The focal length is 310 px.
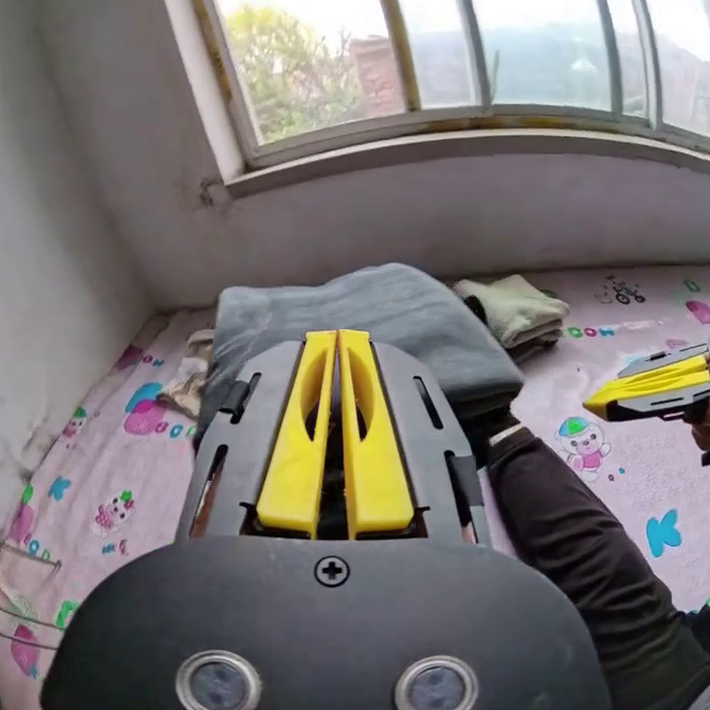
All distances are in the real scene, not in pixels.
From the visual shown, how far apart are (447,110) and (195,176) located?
81.2cm

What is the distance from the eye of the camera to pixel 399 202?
801 millimetres

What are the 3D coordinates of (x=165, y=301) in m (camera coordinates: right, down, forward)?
(-0.793, -0.221, 1.123)

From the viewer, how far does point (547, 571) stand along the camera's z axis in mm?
292

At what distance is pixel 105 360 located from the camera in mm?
898

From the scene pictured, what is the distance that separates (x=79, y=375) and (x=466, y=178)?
136.2cm

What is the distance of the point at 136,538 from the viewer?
1.523ft

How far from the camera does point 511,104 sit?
0.702 metres

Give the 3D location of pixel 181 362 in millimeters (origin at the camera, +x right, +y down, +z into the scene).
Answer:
(-525, 28, 844)

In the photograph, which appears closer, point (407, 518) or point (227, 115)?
point (407, 518)

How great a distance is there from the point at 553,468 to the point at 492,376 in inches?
10.97

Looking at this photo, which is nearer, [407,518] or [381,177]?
[407,518]

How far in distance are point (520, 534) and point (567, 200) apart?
881mm

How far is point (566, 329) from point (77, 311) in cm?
150.0

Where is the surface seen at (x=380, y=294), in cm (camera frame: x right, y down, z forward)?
(2.9, -6.7, 33.9)

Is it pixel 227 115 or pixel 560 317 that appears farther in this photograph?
pixel 227 115

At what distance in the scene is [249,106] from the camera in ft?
2.550

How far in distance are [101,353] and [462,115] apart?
1471 mm

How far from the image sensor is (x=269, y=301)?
0.353 metres

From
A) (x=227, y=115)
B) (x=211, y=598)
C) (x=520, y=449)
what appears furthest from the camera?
(x=227, y=115)

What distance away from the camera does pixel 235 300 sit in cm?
35.3

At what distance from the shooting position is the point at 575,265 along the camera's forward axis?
0.864m

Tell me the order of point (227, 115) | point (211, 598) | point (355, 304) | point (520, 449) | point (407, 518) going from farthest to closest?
point (227, 115) > point (520, 449) > point (355, 304) > point (407, 518) > point (211, 598)
